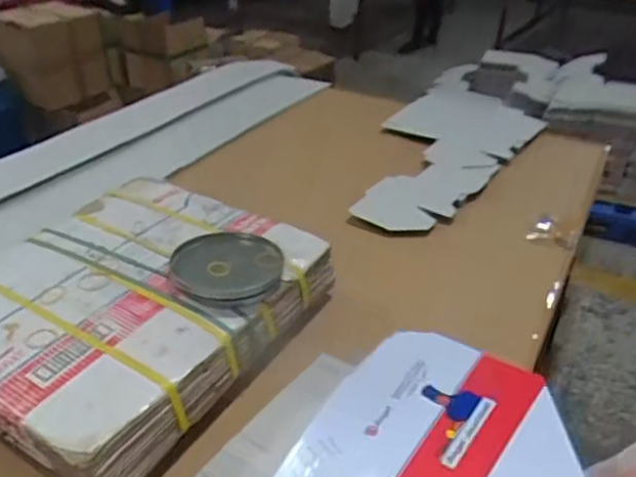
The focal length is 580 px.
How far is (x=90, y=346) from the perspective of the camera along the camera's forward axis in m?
0.737

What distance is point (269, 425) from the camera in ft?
2.498

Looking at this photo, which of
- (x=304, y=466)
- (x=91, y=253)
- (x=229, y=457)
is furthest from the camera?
(x=91, y=253)

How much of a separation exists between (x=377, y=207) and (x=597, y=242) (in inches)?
46.36

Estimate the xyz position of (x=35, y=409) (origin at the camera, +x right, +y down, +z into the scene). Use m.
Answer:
(-0.318, 0.193, 0.651)

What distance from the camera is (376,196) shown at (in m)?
1.359

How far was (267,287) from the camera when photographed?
2.753 feet

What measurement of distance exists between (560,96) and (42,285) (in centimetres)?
206.4

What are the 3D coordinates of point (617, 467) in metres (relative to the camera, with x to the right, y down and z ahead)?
(0.195, 0.149, 0.382)

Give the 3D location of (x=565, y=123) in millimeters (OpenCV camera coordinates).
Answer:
(1049, -488, 2475)

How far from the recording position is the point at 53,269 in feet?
2.931

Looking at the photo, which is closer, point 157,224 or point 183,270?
point 183,270

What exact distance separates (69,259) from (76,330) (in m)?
0.176

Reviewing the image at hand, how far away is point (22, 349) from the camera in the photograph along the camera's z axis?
735 millimetres

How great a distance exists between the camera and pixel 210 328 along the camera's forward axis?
0.783 m

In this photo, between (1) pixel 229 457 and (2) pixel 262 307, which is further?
(2) pixel 262 307

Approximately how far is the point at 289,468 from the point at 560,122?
232.5 centimetres

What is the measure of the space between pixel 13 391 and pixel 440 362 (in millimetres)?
524

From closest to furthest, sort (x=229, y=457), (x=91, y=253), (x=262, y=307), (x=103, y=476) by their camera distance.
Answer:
1. (x=103, y=476)
2. (x=229, y=457)
3. (x=262, y=307)
4. (x=91, y=253)

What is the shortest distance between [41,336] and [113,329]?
0.090 m

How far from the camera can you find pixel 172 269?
85.2 cm

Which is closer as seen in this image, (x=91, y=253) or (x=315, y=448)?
(x=315, y=448)

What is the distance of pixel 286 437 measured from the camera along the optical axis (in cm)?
75.7
